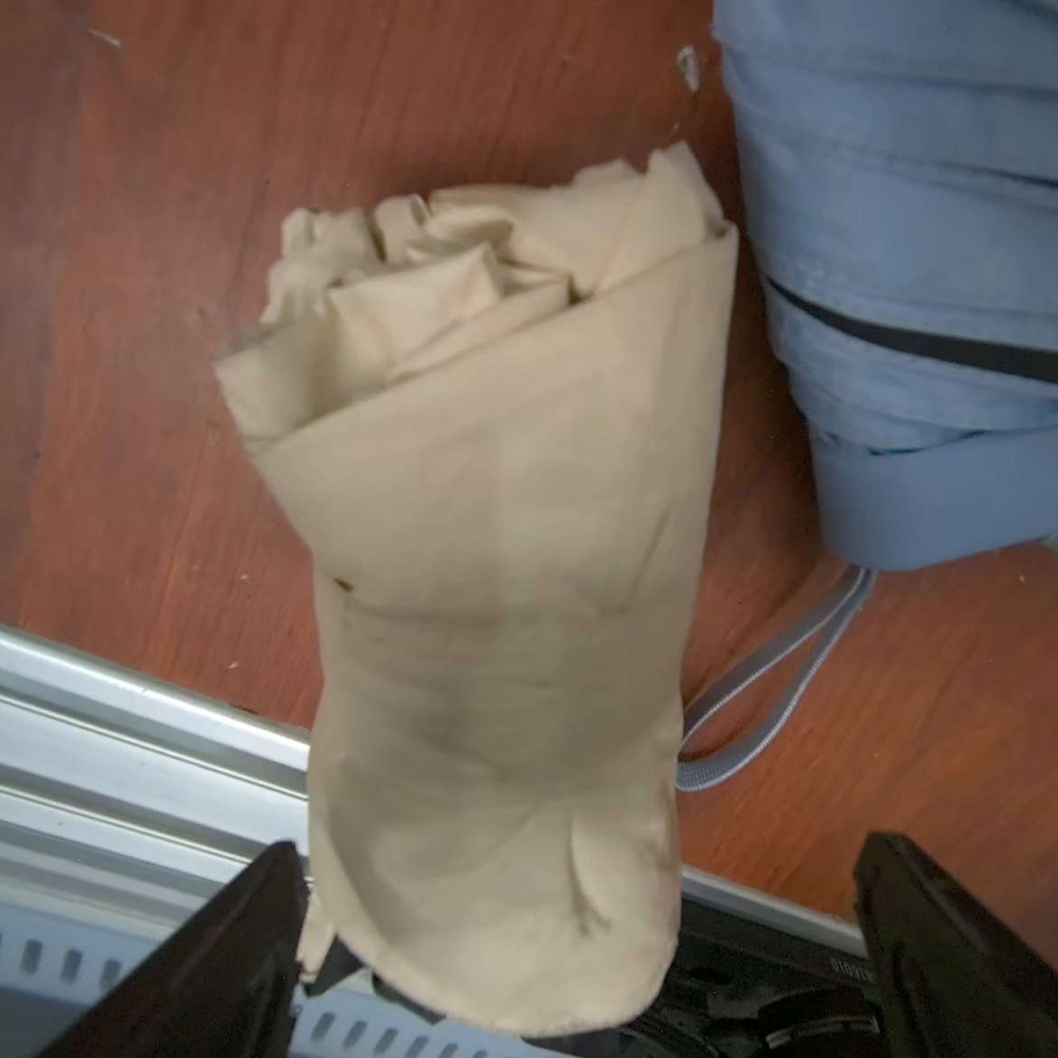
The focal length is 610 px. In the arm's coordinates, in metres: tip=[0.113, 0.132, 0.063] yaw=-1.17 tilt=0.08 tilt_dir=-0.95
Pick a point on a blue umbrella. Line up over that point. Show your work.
Blue umbrella: pixel (965, 310)
Going straight down, the gripper lands at: (593, 867)
Offset right in the image ≈ 0.056 m
Offset up in the image ≈ 0.075 m
Image right, in the arm's axes = (cos(yaw), sin(yaw)) = (cos(-1.17), sin(-1.17)) = (0.390, -0.921)
Image up, in the arm's axes = (-sin(yaw), cos(yaw)) = (0.921, 0.390)
Move = offset right · image right + offset up · image up = 0.056 · (0.390, -0.921) + 0.075 · (0.921, 0.390) = (0.091, -0.022) m
Goal = tip + move = (0.113, 0.132) + (0.091, -0.022) = (0.204, 0.110) m
Distance to move = √(0.091² + (-0.022)²) = 0.094 m
Lined up to begin with (within 0.02 m)? 0.094 ≥ 0.02, so no
